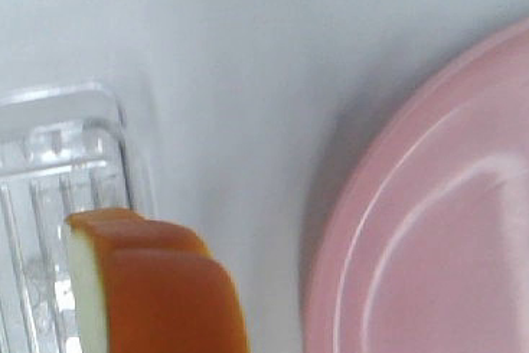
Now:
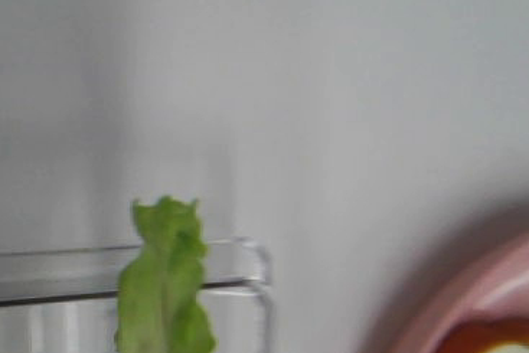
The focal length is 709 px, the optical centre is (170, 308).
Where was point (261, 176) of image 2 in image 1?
[174, 46]
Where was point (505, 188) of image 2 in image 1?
[471, 16]
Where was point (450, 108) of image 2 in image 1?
out of view
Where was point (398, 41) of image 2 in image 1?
out of view
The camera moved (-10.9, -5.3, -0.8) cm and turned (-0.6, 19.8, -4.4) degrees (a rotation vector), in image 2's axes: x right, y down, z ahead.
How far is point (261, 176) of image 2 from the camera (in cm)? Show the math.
In image 1: (174, 46)
Lens distortion: small
Corrected for the turn = (174, 46) rotated by (0.6, -19.8, 4.4) degrees = (-59, 14)
Shift in x = -59 - 261 = -320 px
Pixels from centre = -59 - 170 = -229 px
Depth = (focal length · move right - pixels from centre · move ahead) / shift = (709 · (-10.9) - (-229) · (-0.8)) / (-320) = (-7728.1 - 183.2) / (-320) = -7911.3 / (-320) = 24.7 cm
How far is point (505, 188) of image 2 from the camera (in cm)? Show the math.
In image 1: (471, 16)
Lens distortion: small
Corrected for the turn = (471, 16) rotated by (0.6, -19.8, 4.4) degrees = (230, 45)
Shift in x = 230 - 505 = -275 px
Pixels from centre = 230 - 170 = 60 px
Depth = (focal length · move right - pixels from centre · move ahead) / shift = (709 · (-10.9) - 60 · (-0.8)) / (-275) = (-7728.1 - (-48)) / (-275) = -7680.1 / (-275) = 27.9 cm
